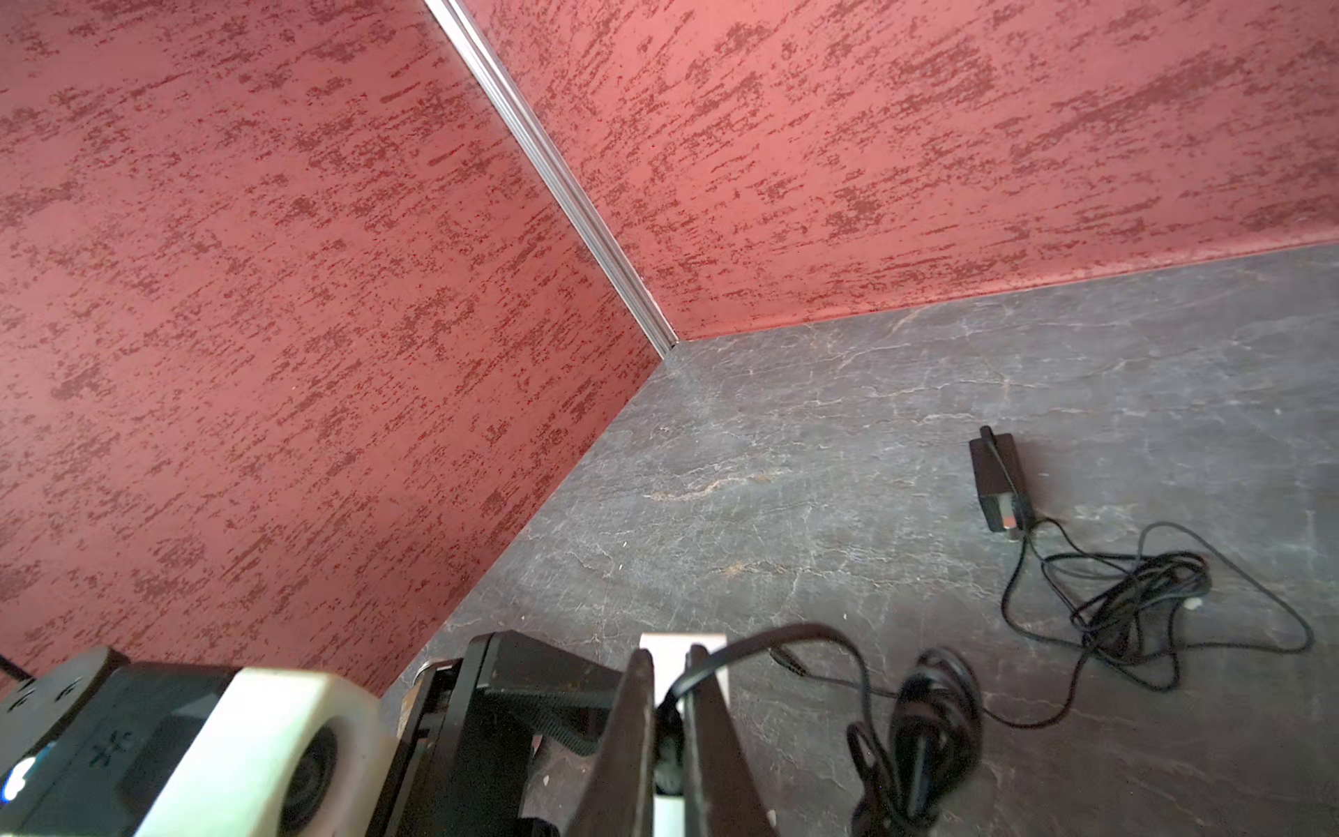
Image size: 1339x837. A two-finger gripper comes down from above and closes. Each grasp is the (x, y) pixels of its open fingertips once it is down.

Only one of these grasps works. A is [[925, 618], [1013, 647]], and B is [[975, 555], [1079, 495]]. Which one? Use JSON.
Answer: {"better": "B", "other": "misses"}

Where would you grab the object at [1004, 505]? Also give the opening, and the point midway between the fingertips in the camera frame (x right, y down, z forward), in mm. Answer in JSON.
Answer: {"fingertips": [[989, 548], [1064, 502]], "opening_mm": 51, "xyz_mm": [226, 69, 291]}

